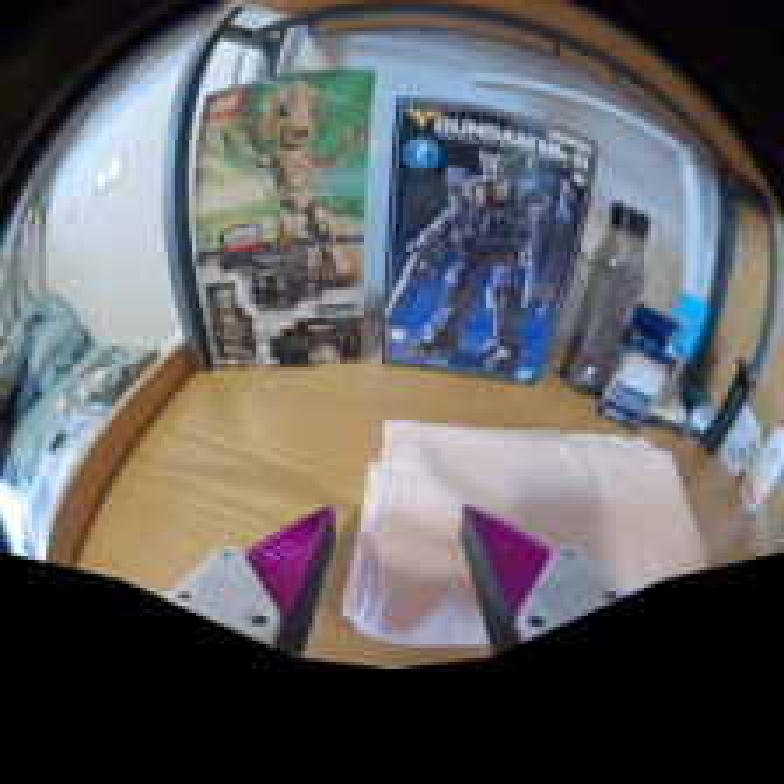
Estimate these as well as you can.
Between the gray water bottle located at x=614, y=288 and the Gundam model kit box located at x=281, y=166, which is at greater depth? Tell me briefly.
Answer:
The gray water bottle is further.
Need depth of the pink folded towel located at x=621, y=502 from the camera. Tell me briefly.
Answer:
Maybe 21.0 cm.
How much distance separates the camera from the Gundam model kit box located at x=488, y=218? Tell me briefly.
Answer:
It's 24.2 cm away.
